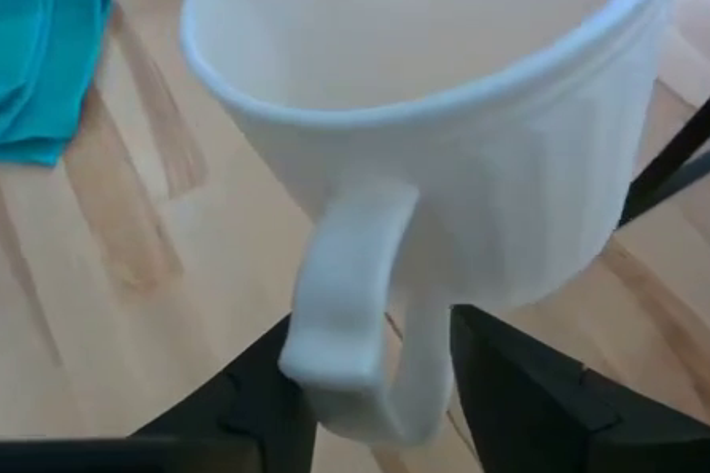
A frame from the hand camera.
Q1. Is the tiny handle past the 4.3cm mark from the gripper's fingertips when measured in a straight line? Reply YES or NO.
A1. NO

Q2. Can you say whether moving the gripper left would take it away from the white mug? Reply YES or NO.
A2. NO

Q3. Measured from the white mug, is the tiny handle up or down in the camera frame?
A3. down

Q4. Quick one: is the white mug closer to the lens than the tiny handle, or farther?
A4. farther

